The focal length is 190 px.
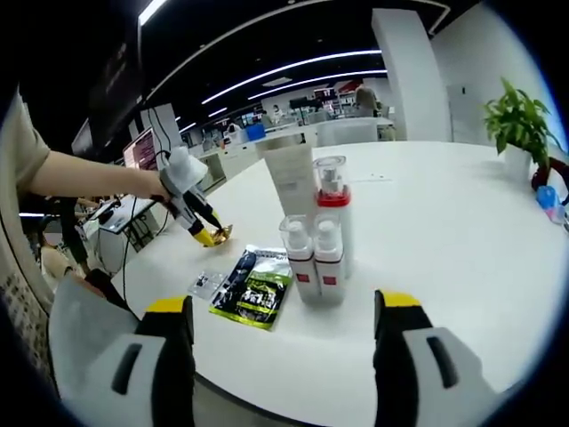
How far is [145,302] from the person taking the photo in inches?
11.04

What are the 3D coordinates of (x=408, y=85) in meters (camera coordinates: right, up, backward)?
(1.633, 1.648, -1.580)

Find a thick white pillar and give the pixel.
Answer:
(409, 71)

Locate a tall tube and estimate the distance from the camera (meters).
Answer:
[292,178], 0.218 meters

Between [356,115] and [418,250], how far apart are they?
3903 millimetres

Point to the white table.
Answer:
(444,231)

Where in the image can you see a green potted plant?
(517, 124)

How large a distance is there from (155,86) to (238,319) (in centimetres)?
456.1

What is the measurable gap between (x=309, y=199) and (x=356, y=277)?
134mm

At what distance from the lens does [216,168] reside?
3.63 metres

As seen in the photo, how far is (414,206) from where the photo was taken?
13.45 inches

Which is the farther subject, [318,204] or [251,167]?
[251,167]

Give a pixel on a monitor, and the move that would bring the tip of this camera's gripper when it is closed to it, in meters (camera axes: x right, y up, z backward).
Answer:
[142,151], offset (-0.556, 0.293, -0.420)

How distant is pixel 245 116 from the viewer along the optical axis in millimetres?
4871

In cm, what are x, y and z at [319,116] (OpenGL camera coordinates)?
(70.7, 183.5, -319.9)

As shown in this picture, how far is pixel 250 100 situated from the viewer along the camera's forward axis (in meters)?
4.86

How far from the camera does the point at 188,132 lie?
4.75 meters

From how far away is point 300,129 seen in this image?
2544 mm

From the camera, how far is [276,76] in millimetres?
4227

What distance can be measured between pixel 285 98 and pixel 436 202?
5.62 meters

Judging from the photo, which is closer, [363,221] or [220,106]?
[363,221]

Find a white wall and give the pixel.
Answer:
[484, 62]

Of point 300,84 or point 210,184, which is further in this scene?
point 300,84
